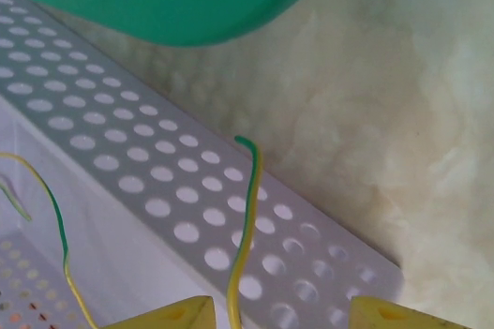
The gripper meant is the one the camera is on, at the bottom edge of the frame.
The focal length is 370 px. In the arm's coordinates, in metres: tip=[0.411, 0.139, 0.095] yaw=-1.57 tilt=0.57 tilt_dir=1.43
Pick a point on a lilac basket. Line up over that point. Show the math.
Lilac basket: at (168, 190)
Where the gripper would land: (386, 196)
Error right in the image ~ -0.066 m
Error up in the image ~ 0.010 m
Image right, in the arm's axes = (cos(yaw), sin(yaw)) = (cos(-1.57), sin(-1.57)) = (0.001, -1.000)
Image up, in the arm's axes = (-sin(yaw), cos(yaw)) = (1.000, 0.001)
Move = error right * image right + error up * image up = -0.066 * (0.001, -1.000) + 0.010 * (1.000, 0.001) = (0.010, 0.066) m
New position = tip + move = (0.411, 0.139) + (0.010, 0.066) = (0.421, 0.205) m
Distance to move = sqrt(0.010**2 + 0.066**2) = 0.067 m
Lined up before the move (within 0.02 m)? 0.067 >= 0.02, so no
